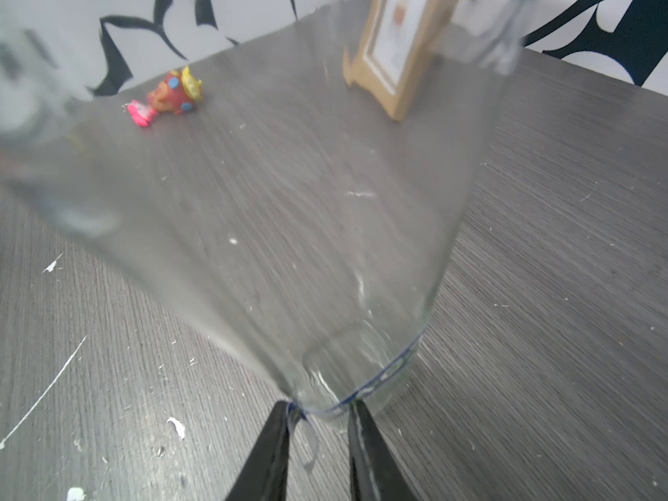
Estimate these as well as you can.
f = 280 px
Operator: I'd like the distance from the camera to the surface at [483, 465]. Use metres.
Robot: 0.145 m from the camera.
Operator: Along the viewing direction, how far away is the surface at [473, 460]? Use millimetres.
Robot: Maybe 146 mm.
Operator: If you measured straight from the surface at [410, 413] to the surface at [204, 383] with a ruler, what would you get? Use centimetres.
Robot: roughly 13.0 cm
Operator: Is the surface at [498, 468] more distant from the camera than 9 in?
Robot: Nope
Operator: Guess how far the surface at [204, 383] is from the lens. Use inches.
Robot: Roughly 7.2 in.
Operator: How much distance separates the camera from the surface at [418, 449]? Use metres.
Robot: Its depth is about 0.151 m.
